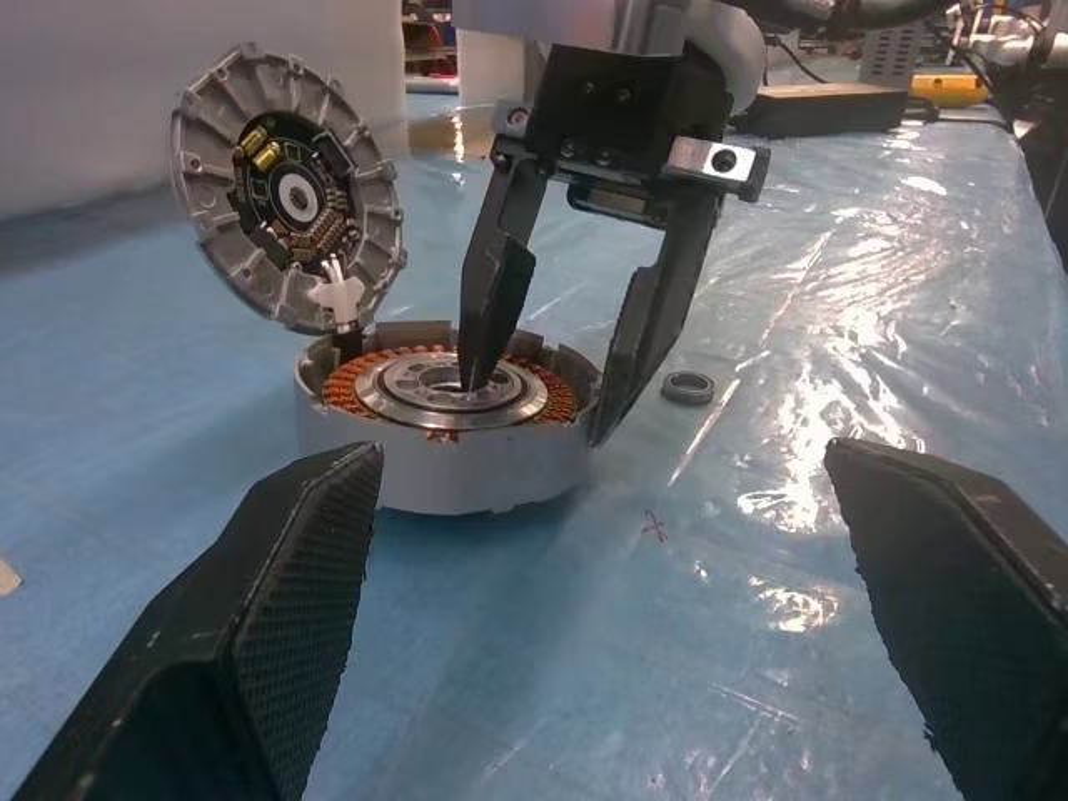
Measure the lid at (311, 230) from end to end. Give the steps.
Real size ≈ 8.5 cm
Edges: (207, 72), (371, 320)
Size in pixels = sqrt((371 - 207)^2 + (320 - 72)^2) = 297 px
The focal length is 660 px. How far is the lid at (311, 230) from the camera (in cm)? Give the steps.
Distance from the camera = focal length * real size / size in pixels = 660 * 8.5 / 297 = 18.9 cm
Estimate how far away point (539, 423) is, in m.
0.197
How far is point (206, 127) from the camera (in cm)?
16.9
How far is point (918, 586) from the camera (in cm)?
7.6
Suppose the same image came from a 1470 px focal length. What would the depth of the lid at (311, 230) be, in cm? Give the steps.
Distance from the camera = focal length * real size / size in pixels = 1470 * 8.5 / 297 = 42.1 cm
